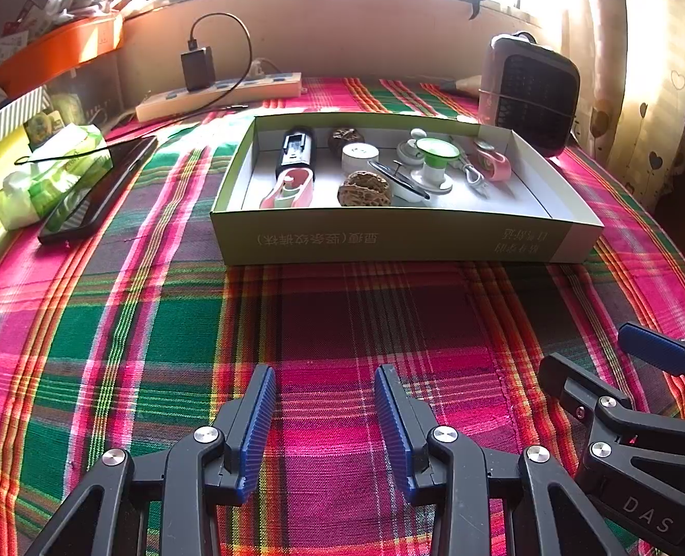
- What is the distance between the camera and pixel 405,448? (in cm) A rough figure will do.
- 7 cm
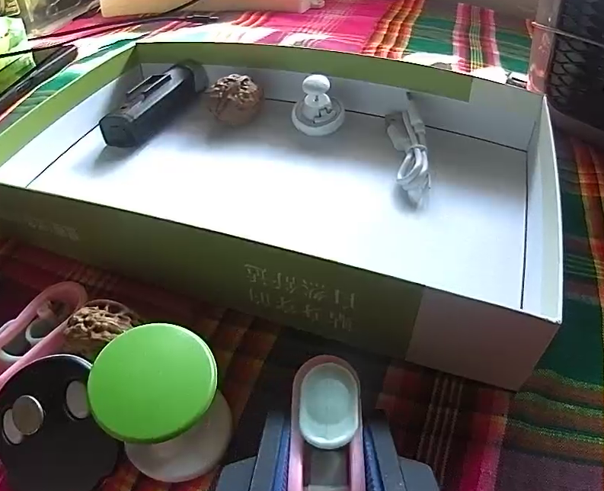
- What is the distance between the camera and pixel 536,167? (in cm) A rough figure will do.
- 19 cm
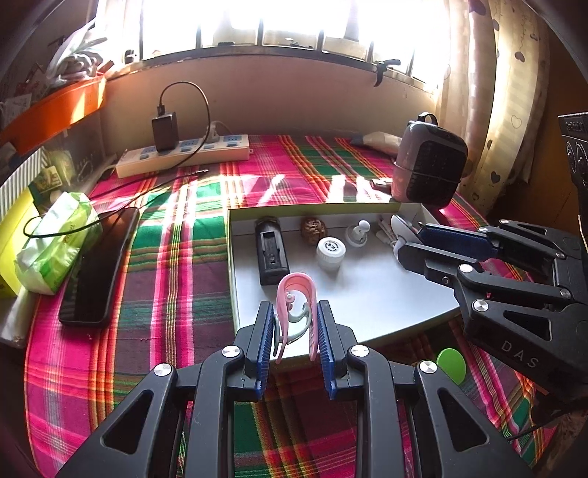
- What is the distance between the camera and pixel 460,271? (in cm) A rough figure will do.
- 9 cm
